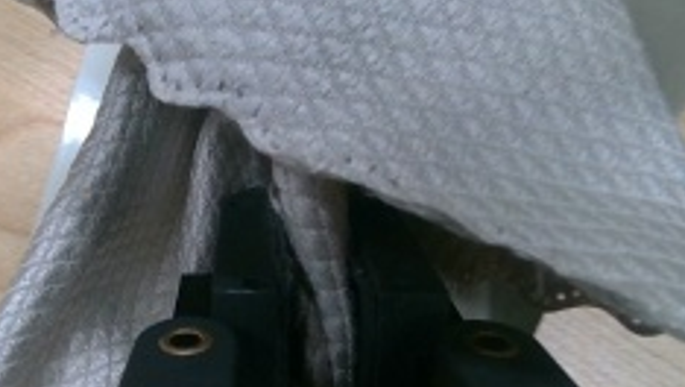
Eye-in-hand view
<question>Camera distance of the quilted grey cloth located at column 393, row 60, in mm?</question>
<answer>75 millimeters</answer>
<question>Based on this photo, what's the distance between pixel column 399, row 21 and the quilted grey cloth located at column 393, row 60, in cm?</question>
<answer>0.4 centimeters</answer>
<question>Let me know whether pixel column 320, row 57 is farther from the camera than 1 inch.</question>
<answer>yep</answer>
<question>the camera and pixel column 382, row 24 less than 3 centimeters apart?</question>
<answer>nope</answer>
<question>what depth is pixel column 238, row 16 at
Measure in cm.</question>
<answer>7.5 centimeters</answer>
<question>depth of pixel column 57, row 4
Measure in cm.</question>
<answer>7.9 centimeters</answer>
